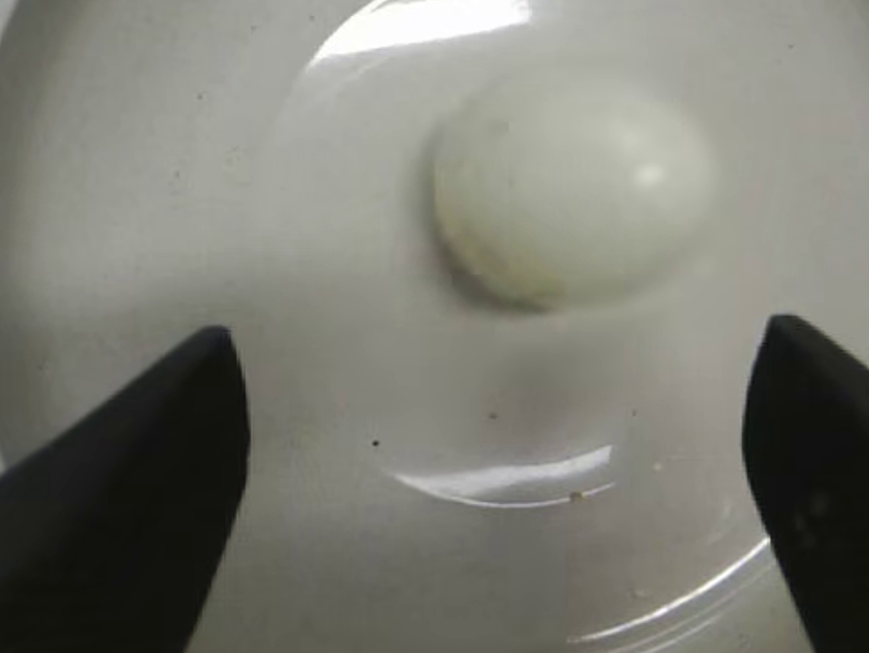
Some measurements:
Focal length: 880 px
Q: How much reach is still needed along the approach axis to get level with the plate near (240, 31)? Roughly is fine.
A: The forward distance from the fingertips along the tool axis to the plate near (240, 31) is 0.08 m.
